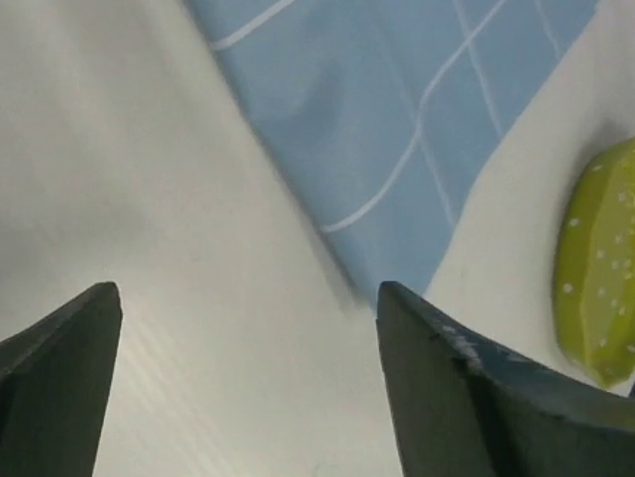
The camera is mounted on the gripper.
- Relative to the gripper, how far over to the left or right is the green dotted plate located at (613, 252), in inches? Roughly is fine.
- Roughly 11 in right for the green dotted plate located at (613, 252).
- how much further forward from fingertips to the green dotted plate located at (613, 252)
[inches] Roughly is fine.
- 7 in.
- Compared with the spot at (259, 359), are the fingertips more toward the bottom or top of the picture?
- The fingertips are nearer the top of the picture than the spot at (259, 359).
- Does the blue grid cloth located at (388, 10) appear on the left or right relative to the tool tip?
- Right, as far as I can tell.
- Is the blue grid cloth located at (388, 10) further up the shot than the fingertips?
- Yes.
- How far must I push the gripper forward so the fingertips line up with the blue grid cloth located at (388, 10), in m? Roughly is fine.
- About 0.15 m along the axis.
